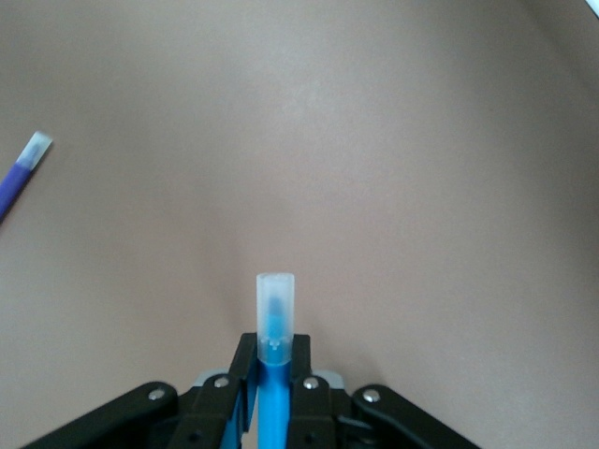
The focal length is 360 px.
[INFO] line length point (163, 123) to the blue marker at (275, 322) (metres): 0.27
[INFO] closer to camera (the blue marker at (275, 322) vs point (60, 408)): blue marker at (275, 322)
[INFO] 3D dist point (59, 73) to point (357, 274) (metres): 0.36
